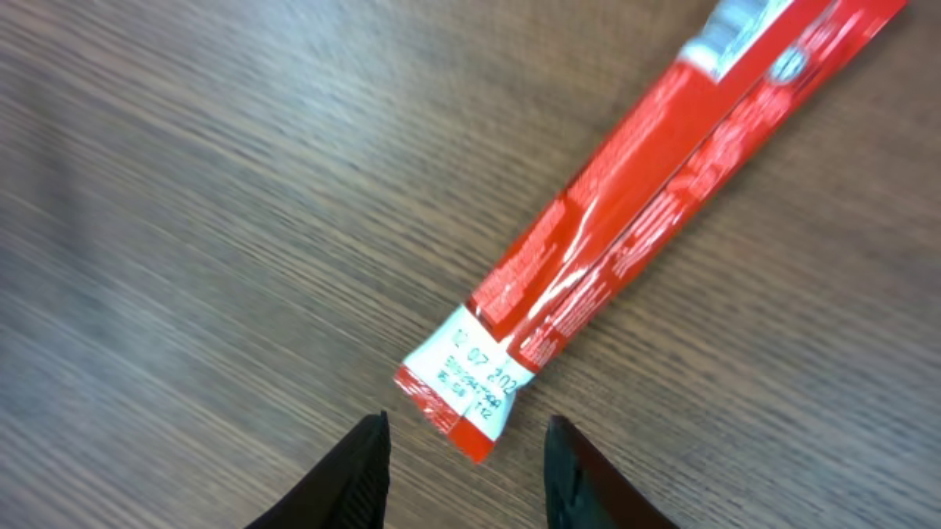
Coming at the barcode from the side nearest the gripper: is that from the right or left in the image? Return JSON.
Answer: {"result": "left"}
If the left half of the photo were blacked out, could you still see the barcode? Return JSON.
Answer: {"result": "yes"}
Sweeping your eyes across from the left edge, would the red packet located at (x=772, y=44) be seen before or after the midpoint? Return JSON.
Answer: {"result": "after"}
